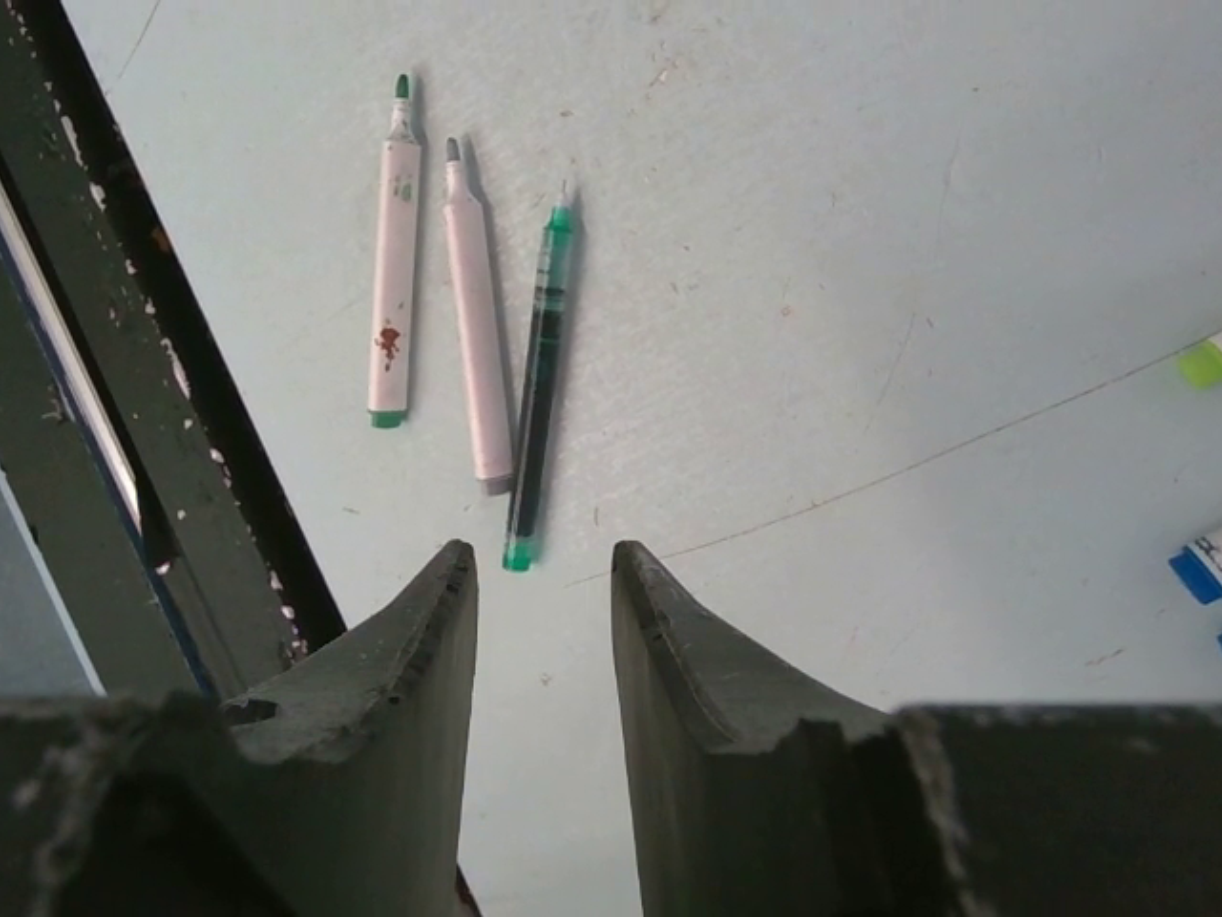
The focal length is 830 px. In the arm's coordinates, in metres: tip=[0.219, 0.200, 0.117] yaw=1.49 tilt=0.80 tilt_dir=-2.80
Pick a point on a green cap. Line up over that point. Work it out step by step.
Green cap: pixel (1203, 363)
Spot straight below the gripper: (688, 460)
Offset right in the image ≈ 0.124 m
Offset up in the image ≈ 0.031 m
Image right, in the arm's axes = (cos(yaw), sin(yaw)) = (cos(1.49), sin(1.49)) = (0.081, 0.997)
Image up, in the arm's axes = (-sin(yaw), cos(yaw)) = (-0.997, 0.081)
Move = offset right · image right + offset up · image up = 0.124 · (0.081, 0.997) + 0.031 · (-0.997, 0.081) = (-0.021, 0.126) m
Target = tip + move = (0.219, 0.200) + (-0.021, 0.126) = (0.198, 0.326) m
Distance to move = √((-0.021)² + 0.126²) = 0.128 m
Lined up to begin with (within 0.02 m)? 0.128 ≥ 0.02, so no
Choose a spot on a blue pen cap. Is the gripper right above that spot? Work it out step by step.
Blue pen cap: pixel (1188, 564)
Spot straight below the gripper: (688, 460)
Offset right in the image ≈ 0.126 m
Offset up in the image ≈ -0.017 m
Image right, in the arm's axes = (cos(yaw), sin(yaw)) = (cos(1.49), sin(1.49)) = (0.081, 0.997)
Image up, in the arm's axes = (-sin(yaw), cos(yaw)) = (-0.997, 0.081)
Move = offset right · image right + offset up · image up = 0.126 · (0.081, 0.997) + (-0.017) · (-0.997, 0.081) = (0.027, 0.124) m
Target = tip + move = (0.219, 0.200) + (0.027, 0.124) = (0.246, 0.324) m
Distance to move = √(0.027² + 0.124²) = 0.127 m
Lined up (within 0.02 m)? 0.127 ≥ 0.02, so no
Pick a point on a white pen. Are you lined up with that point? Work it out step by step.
White pen: pixel (463, 211)
Spot straight below the gripper: (688, 460)
Offset right in the image ≈ -0.069 m
Offset up in the image ≈ 0.076 m
Image right, in the arm's axes = (cos(yaw), sin(yaw)) = (cos(1.49), sin(1.49)) = (0.081, 0.997)
Image up, in the arm's axes = (-sin(yaw), cos(yaw)) = (-0.997, 0.081)
Move = offset right · image right + offset up · image up = -0.069 · (0.081, 0.997) + 0.076 · (-0.997, 0.081) = (-0.081, -0.063) m
Target = tip + move = (0.219, 0.200) + (-0.081, -0.063) = (0.138, 0.137) m
Distance to move = √((-0.081)² + (-0.063)²) = 0.103 m
Lined up (within 0.02 m)? 0.103 ≥ 0.02, so no
